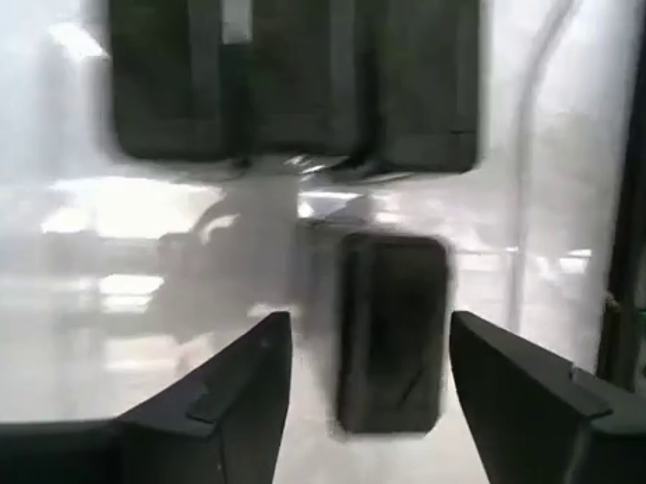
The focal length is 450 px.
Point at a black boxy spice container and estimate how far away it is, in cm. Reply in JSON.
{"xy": [392, 328], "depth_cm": 11.6}
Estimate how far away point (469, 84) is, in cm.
12.5
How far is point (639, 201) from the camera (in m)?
0.216
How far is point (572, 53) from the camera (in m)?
0.220
